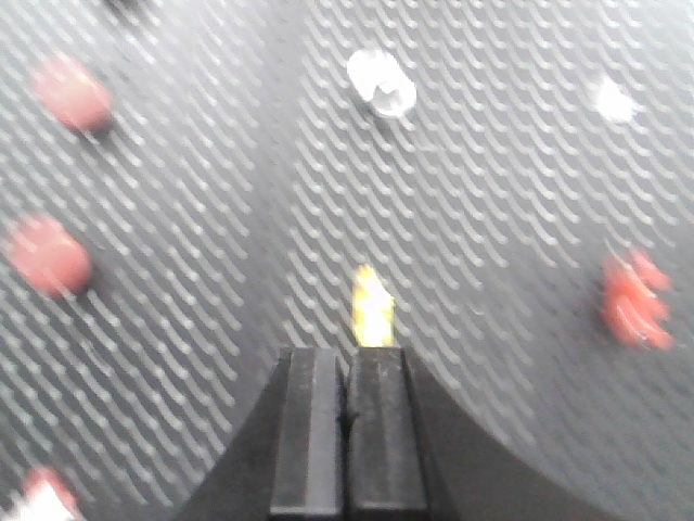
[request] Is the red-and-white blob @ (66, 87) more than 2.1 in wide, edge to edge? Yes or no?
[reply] no
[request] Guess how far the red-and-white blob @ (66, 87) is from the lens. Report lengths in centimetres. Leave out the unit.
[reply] 36.7
